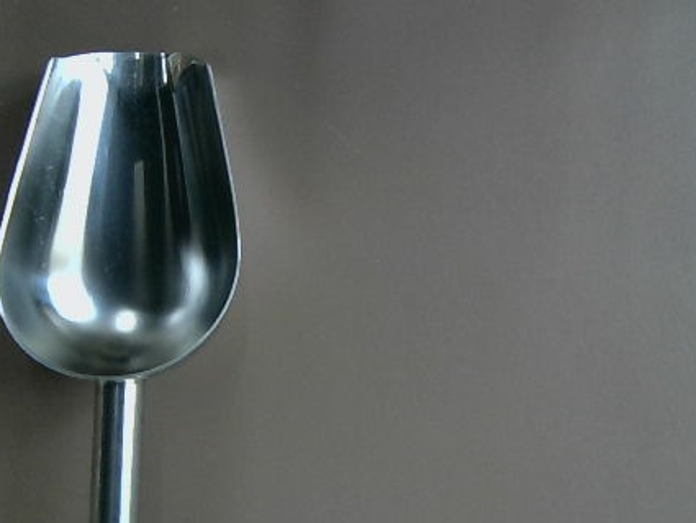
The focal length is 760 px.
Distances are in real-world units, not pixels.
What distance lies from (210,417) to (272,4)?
0.625 feet

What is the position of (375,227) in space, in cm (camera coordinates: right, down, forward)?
(1.3, -1.6, 34.9)

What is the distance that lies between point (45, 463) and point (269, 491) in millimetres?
101

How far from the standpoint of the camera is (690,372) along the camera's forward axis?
1.134ft

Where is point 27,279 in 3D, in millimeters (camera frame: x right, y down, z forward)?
(-128, 7, 314)

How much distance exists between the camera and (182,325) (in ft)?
1.038

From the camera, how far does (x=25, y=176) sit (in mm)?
321

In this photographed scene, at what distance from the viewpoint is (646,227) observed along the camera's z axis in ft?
1.138

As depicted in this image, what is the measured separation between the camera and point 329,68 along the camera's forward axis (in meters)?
0.350

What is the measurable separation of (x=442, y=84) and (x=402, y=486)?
0.187 metres

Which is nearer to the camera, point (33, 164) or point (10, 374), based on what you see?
point (33, 164)

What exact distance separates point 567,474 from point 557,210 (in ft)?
0.405

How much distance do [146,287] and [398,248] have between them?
11.2 centimetres

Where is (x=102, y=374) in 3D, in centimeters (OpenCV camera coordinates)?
(-9.7, 4.5, 30.9)

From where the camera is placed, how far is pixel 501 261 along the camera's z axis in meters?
0.348

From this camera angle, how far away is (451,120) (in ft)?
1.146

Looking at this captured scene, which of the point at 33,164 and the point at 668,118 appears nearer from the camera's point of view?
the point at 33,164

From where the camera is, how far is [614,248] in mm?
347

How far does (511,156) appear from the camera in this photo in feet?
1.143

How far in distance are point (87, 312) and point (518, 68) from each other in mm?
218
